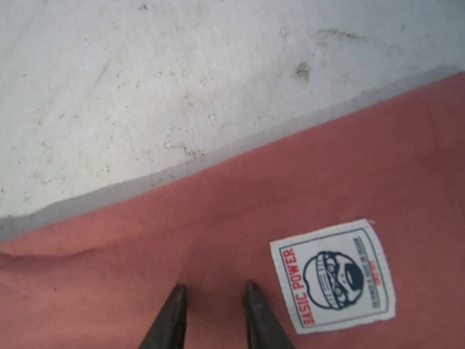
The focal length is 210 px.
Relative to where the gripper currently aims, the sewn label lies 49 mm to the right and 21 mm up.
From the fingertips, the distance to the red fabric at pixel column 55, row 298 comes to 81 mm.
